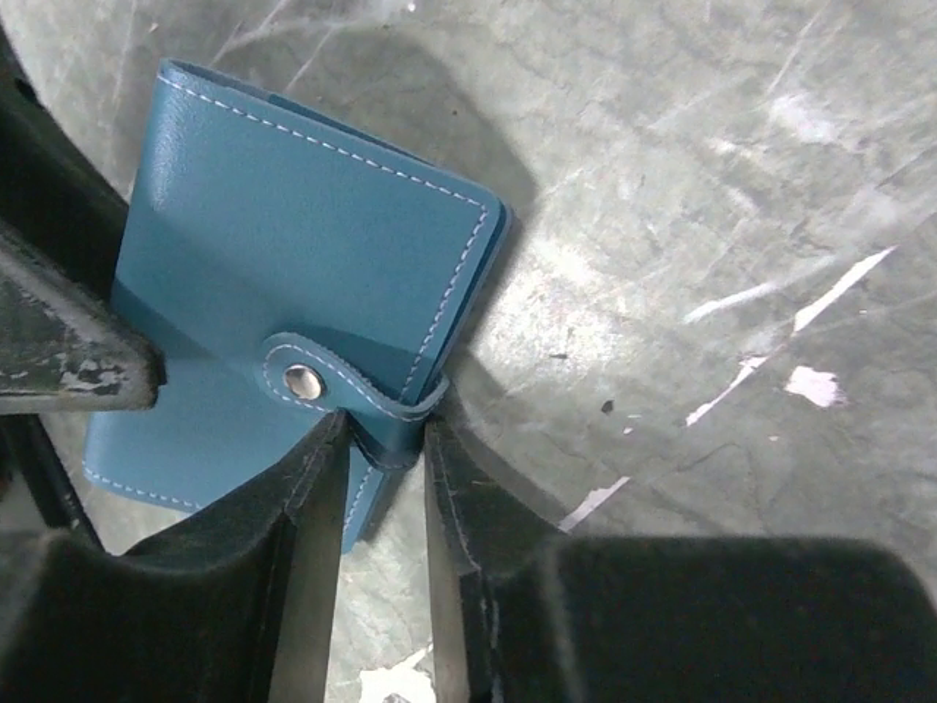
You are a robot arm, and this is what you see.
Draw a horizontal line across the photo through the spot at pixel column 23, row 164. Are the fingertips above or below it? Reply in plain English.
In the photo, the fingertips are below the spot at pixel column 23, row 164.

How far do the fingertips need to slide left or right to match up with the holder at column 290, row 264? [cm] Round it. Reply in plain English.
2 centimetres to the left, roughly.

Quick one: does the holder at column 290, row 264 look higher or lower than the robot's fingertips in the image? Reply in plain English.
The holder at column 290, row 264 is higher in the image.

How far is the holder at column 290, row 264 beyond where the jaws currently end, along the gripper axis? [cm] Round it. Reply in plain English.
Around 2 centimetres forward.

